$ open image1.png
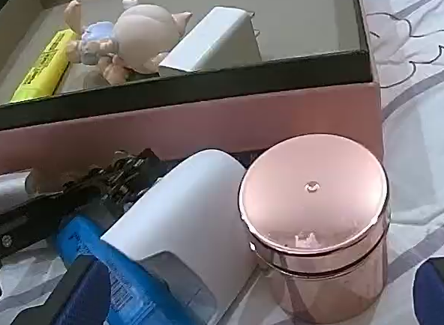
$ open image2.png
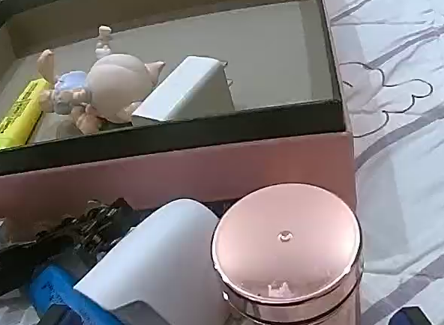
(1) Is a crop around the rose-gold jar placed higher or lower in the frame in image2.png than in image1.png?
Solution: Lower
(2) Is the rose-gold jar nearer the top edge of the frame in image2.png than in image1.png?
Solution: No
